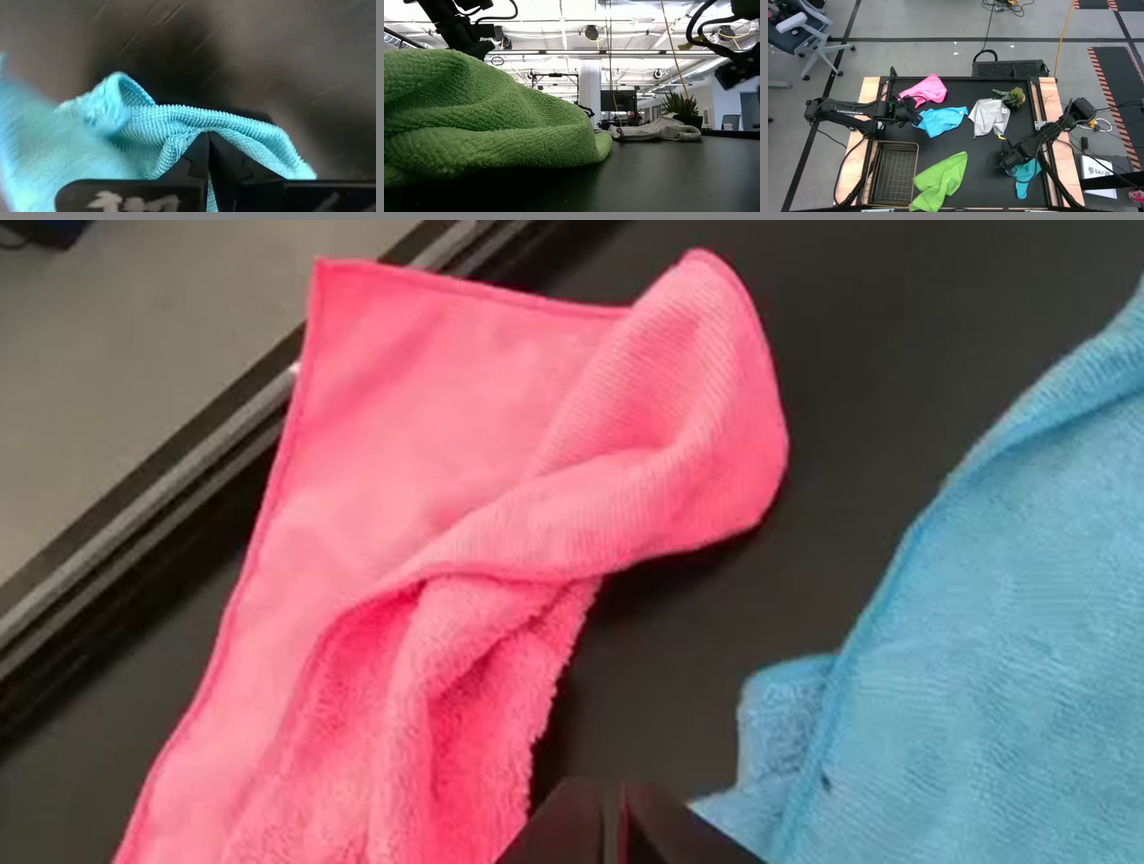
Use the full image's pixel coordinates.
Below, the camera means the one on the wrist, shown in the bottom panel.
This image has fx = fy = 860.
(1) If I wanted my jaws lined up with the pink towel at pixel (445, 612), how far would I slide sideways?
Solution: Left by 3.7 cm.
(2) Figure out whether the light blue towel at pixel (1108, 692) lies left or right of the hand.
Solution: Right.
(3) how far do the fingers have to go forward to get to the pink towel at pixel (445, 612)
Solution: 15.9 cm.
